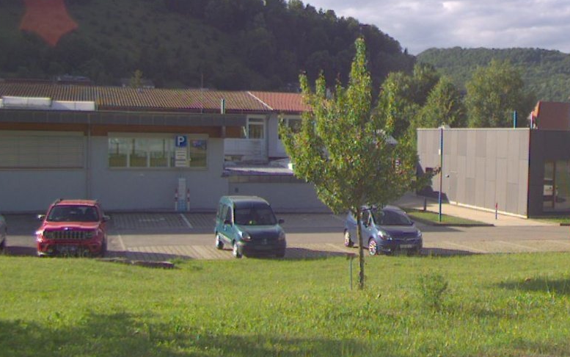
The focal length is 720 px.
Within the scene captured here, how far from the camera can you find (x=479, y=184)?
45110 millimetres

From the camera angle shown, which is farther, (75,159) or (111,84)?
(111,84)

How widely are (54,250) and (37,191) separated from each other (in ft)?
52.7

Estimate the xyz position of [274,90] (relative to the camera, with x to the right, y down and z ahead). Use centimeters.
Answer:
(-77, -740, 6372)

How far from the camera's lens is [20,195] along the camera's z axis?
35.9m

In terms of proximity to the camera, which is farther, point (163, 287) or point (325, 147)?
point (163, 287)

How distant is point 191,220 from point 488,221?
14668 mm

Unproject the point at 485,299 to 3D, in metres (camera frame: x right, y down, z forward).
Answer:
(2.96, 1.71, 10.42)

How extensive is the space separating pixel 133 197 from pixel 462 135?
873 inches

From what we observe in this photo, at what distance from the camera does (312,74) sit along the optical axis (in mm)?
14037

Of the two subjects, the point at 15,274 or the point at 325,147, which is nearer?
the point at 325,147

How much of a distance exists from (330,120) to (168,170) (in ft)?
84.9

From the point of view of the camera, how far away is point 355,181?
13361 millimetres

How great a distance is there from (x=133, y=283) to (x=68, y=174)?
940 inches

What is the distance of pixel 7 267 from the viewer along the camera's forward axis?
50.0 feet

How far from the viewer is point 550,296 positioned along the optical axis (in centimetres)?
1032

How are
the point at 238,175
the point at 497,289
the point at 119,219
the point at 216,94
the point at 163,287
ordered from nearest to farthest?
the point at 497,289
the point at 163,287
the point at 119,219
the point at 238,175
the point at 216,94

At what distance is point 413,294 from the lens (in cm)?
1000

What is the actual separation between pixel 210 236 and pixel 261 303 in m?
17.8

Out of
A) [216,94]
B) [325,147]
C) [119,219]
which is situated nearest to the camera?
[325,147]

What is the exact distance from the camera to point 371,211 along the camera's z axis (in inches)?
526

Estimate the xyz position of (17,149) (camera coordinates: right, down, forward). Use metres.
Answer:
(-12.55, -1.31, 35.76)

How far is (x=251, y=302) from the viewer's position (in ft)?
33.9
